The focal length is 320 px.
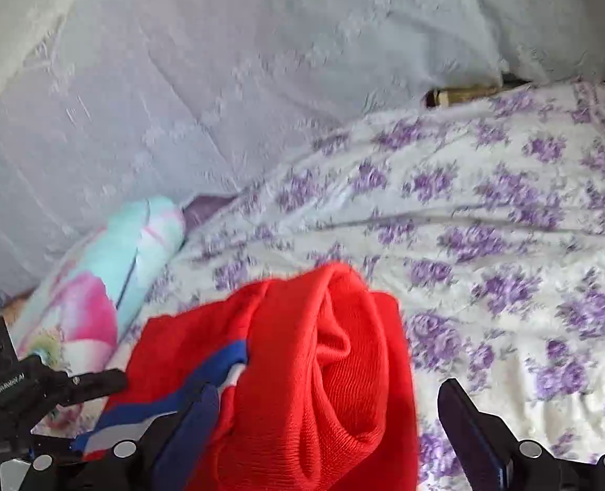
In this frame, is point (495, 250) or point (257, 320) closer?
point (257, 320)

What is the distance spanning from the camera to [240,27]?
395 mm

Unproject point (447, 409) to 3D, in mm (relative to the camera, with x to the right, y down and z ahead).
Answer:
(48, 53, 89)

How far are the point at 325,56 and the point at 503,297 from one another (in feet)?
1.200

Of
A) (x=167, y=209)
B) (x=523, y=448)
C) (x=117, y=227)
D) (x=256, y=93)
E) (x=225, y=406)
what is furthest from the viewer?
(x=167, y=209)

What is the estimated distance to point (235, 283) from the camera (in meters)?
0.413

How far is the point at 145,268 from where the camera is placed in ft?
1.611

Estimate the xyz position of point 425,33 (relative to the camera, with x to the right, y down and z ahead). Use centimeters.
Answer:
(14.5, -28.0, 32.7)

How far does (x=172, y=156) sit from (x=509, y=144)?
53.7cm

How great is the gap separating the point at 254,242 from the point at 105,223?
1.171ft

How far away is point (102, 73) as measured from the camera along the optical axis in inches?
18.11

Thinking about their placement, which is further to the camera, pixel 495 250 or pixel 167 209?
pixel 167 209

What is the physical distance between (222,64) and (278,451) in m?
0.511

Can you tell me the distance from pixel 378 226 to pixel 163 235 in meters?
0.385

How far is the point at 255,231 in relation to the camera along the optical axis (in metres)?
0.455

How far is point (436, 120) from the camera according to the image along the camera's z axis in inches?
14.11

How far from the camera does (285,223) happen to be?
16.62 inches

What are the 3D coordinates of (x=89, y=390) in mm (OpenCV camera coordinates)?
(-146, 88, 166)

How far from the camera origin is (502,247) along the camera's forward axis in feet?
0.852

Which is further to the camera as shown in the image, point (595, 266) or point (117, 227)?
point (117, 227)

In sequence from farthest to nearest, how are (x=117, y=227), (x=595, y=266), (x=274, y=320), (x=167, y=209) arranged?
1. (x=167, y=209)
2. (x=117, y=227)
3. (x=595, y=266)
4. (x=274, y=320)

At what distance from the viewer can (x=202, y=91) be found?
1.552ft

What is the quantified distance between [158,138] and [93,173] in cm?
18.9
